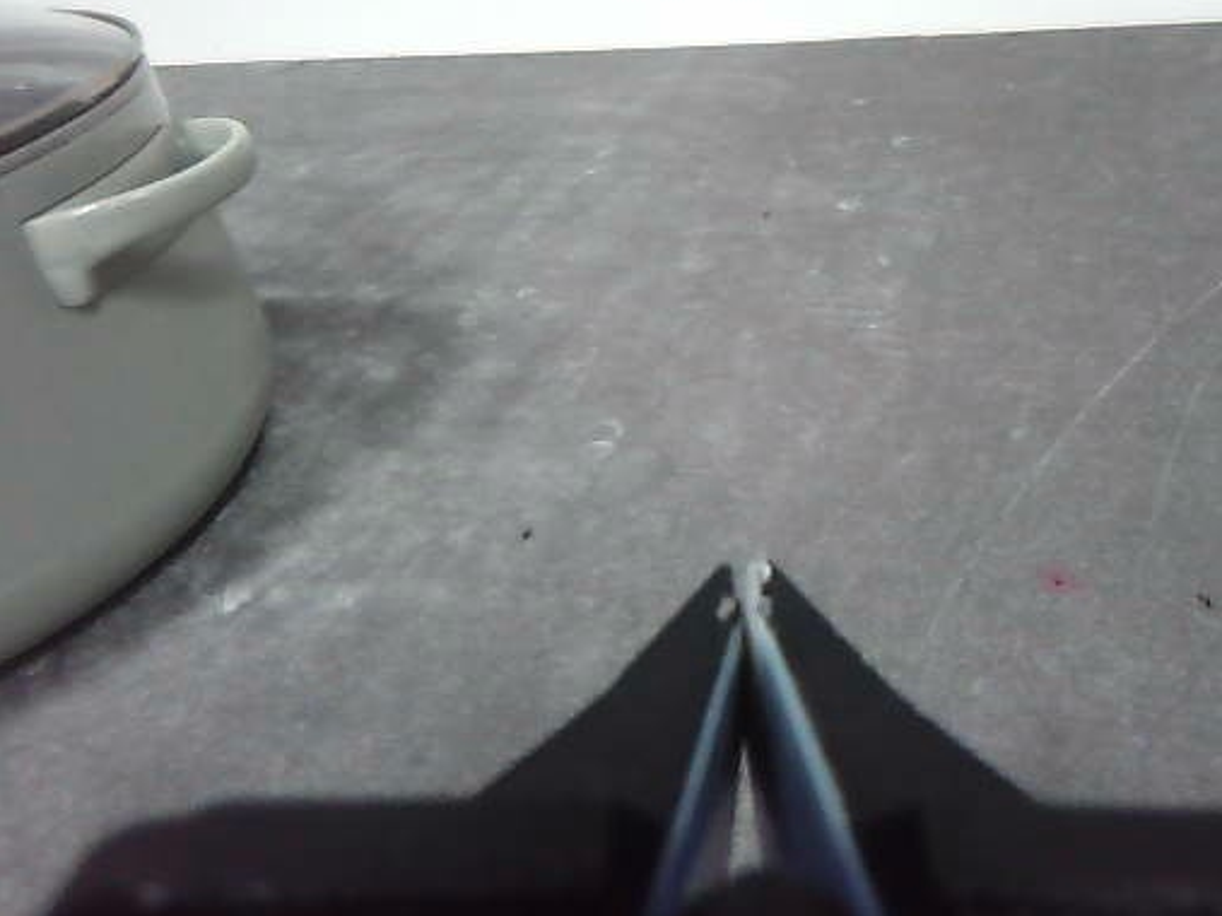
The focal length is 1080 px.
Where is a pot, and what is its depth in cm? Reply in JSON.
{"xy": [114, 367], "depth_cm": 29.4}
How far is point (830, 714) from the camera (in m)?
0.09
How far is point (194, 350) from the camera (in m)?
0.32
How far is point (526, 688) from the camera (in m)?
0.29
